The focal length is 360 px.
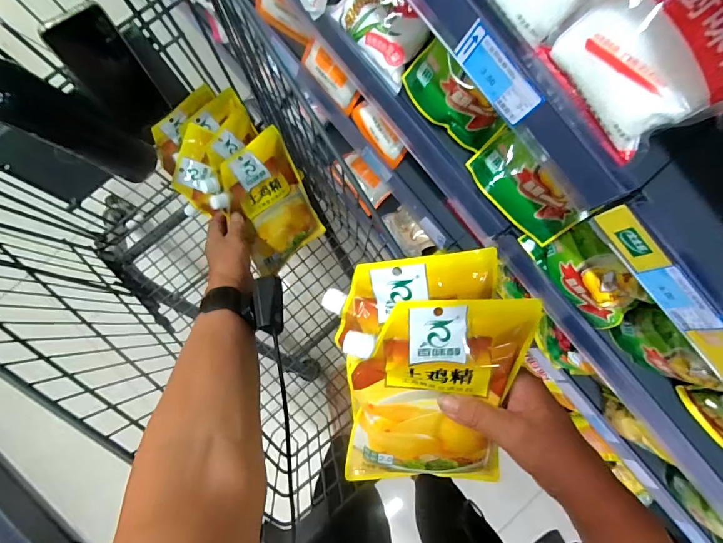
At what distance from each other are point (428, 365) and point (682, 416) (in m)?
0.504

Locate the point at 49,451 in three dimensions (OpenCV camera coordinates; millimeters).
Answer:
(-963, 555, 1114)

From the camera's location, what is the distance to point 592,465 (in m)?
0.281

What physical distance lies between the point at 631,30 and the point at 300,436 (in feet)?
2.295

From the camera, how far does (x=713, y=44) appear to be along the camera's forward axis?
227mm

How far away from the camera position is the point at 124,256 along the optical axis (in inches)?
29.06

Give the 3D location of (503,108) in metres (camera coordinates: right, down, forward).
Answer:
(0.129, -0.149, 0.329)

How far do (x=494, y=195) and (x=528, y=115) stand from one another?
0.620ft

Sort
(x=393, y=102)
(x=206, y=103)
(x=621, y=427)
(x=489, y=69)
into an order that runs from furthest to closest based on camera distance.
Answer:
(x=621, y=427), (x=206, y=103), (x=393, y=102), (x=489, y=69)

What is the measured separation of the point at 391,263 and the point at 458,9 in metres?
0.223

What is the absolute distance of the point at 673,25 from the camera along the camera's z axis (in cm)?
22.9

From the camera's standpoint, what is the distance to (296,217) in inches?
24.66

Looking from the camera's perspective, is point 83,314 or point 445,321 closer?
point 445,321

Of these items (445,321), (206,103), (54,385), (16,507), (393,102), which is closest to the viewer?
(445,321)

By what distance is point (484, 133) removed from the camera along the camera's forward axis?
47.7cm

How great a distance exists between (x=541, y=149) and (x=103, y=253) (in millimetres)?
790

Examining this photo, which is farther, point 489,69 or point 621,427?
point 621,427

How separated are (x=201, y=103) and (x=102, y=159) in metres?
0.175

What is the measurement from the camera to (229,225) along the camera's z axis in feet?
1.772

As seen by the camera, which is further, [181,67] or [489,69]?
[181,67]

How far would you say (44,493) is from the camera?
1.059 m

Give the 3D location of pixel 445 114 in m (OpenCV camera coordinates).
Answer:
(0.111, -0.206, 0.476)

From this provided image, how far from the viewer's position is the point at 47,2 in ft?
1.277
